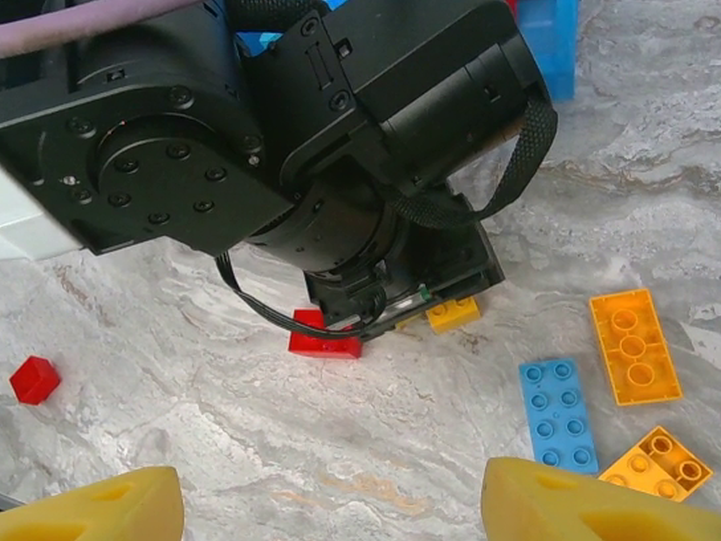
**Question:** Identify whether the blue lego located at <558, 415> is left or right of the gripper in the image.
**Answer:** To center on the blue lego located at <558, 415>, the arm must translate right.

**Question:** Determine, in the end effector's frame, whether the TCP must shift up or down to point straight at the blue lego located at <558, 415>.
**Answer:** In gripper coordinates, the vertical direction toward the blue lego located at <558, 415> is down.

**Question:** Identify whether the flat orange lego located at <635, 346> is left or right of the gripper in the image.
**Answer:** To center on the flat orange lego located at <635, 346>, the arm must translate right.

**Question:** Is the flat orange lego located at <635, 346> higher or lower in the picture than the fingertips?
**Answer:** The flat orange lego located at <635, 346> is higher in the picture.

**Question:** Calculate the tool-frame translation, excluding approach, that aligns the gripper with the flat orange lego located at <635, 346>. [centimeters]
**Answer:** The alignment correction needed for the flat orange lego located at <635, 346> in the end effector's frame is 17.3 centimeters right and 8.0 centimeters down.

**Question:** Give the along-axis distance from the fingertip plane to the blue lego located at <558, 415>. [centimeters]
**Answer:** Ignoring sideways offset, the blue lego located at <558, 415> is ahead of the fingertips along the tool axis by 16.4 centimeters.

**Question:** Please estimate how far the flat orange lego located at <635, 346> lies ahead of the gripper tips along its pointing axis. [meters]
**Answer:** The approach depth from the fingertips to the flat orange lego located at <635, 346> is about 0.176 meters.

